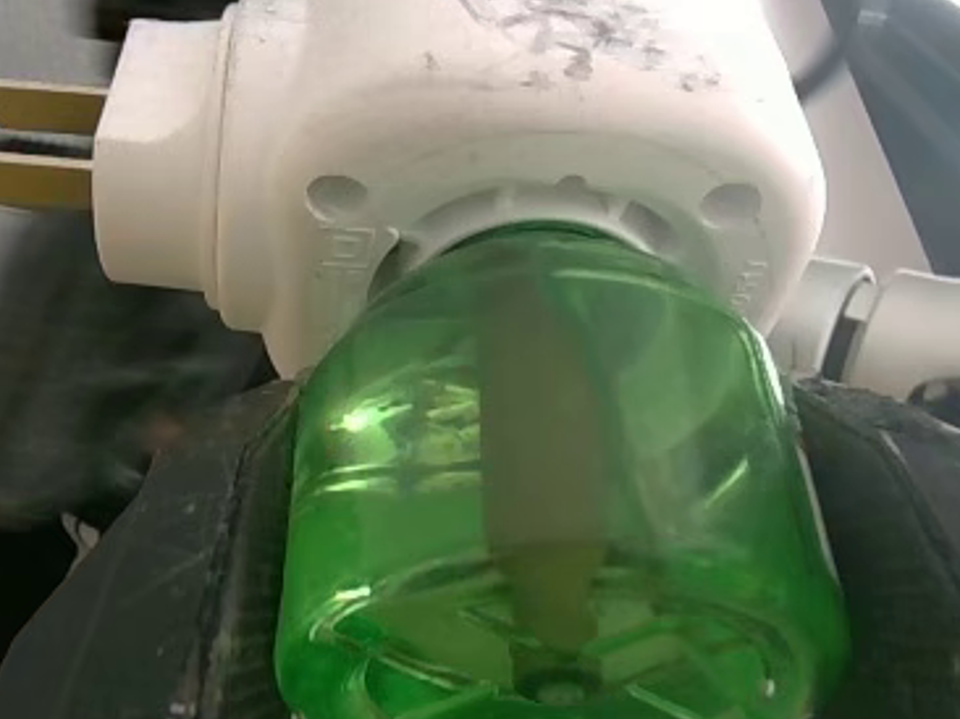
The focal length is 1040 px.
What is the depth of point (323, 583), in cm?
7.1
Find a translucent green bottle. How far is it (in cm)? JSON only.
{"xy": [560, 560], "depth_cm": 6.8}
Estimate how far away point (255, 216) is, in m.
0.101
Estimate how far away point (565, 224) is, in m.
0.092
